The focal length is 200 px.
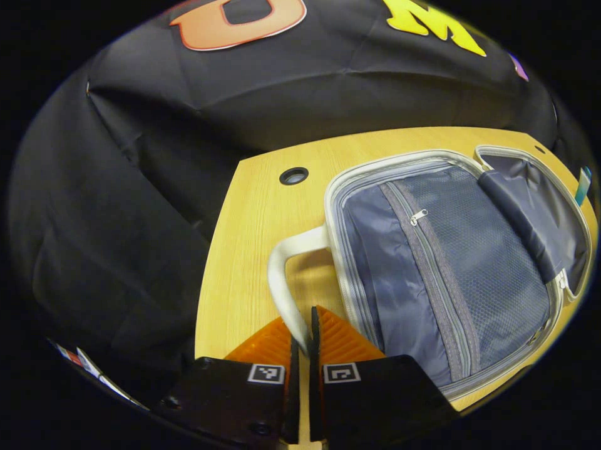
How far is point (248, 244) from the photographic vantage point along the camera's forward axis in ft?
0.771

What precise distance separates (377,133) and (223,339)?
0.466 metres

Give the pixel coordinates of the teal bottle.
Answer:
(583, 184)

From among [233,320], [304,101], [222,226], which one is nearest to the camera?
[233,320]

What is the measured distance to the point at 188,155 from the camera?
1.258 feet

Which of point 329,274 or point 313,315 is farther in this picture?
point 329,274

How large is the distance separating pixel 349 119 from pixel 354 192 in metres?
0.264

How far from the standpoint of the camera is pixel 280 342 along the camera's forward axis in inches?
3.59

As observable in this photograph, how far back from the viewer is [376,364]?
2.32 inches

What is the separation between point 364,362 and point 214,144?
1.532ft

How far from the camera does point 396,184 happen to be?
0.609 feet

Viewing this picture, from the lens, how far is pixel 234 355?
0.249ft

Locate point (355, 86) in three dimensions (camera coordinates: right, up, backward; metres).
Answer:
(0.102, 0.305, -0.283)

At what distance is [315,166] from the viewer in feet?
1.043

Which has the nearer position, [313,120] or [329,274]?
[329,274]

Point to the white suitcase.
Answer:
(449, 262)

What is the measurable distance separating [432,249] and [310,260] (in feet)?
0.377

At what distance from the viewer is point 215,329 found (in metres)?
0.163

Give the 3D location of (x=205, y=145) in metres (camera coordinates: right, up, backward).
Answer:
(-0.215, 0.202, -0.374)
